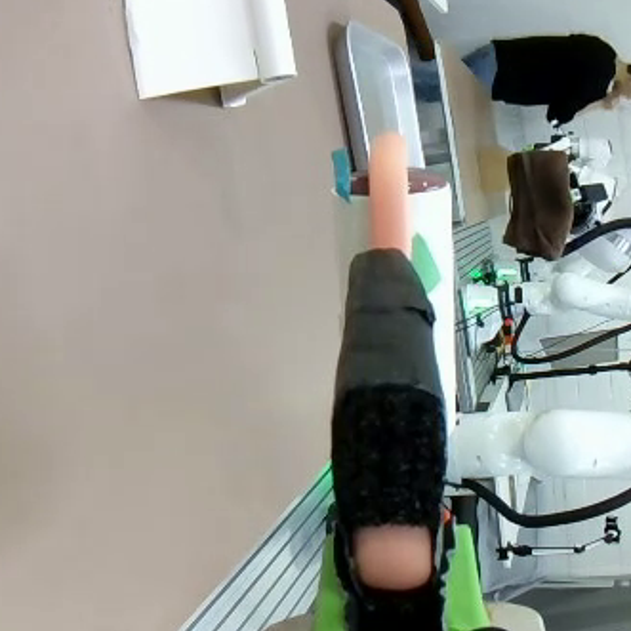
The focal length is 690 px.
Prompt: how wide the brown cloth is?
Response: My estimate is 8.7 cm.

